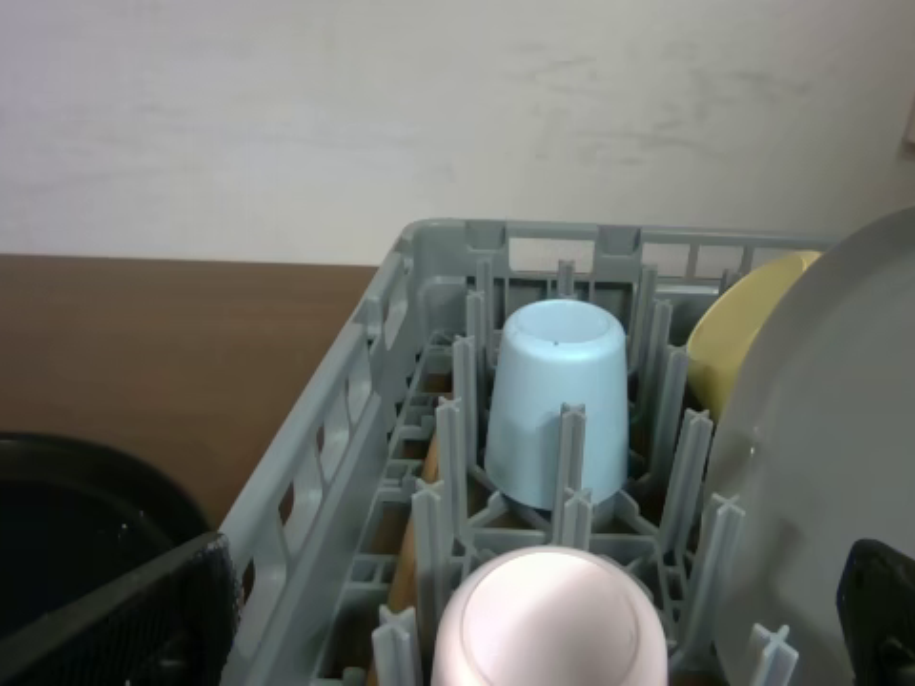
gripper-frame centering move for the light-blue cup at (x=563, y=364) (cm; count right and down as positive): (1.4, 5.4)
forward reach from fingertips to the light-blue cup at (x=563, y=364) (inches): 6.9
